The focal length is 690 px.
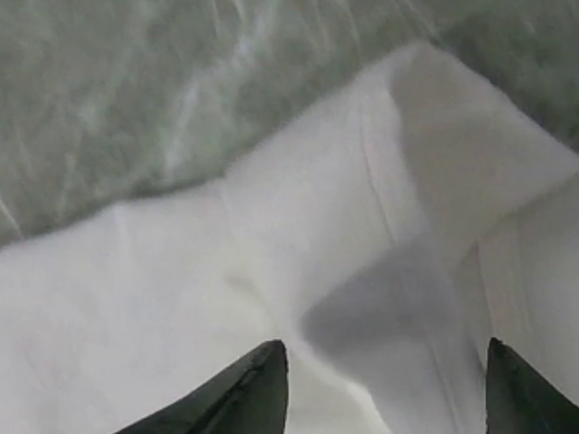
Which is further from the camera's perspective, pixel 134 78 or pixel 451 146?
pixel 134 78

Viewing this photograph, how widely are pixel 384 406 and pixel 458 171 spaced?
68mm

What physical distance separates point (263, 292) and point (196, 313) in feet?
0.084

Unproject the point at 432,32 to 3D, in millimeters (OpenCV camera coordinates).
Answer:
(35, -45, 171)

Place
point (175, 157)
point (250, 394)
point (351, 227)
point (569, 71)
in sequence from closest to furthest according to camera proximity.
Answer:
point (250, 394)
point (569, 71)
point (351, 227)
point (175, 157)

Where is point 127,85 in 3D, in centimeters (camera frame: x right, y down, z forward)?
(-4.4, -3.6, 20.4)

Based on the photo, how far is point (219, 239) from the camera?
0.671 ft

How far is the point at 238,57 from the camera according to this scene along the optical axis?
7.50 inches

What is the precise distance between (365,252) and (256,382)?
6.9cm

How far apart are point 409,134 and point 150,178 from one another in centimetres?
7.7

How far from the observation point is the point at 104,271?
22.4 centimetres

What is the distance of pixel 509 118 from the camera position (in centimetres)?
16.9

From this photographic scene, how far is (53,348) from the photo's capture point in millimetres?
240

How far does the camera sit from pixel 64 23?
0.206 m

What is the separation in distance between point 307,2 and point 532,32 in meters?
0.057

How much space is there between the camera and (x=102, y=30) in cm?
20.3

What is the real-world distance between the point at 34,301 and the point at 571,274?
168 millimetres

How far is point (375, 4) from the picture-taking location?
6.85 inches

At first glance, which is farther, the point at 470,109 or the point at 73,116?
the point at 73,116

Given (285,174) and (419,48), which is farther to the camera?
(285,174)

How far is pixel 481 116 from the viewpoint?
172 millimetres

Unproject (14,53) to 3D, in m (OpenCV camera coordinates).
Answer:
(-0.076, -0.046, 0.215)

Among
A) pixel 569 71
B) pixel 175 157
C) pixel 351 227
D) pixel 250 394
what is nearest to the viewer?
pixel 250 394
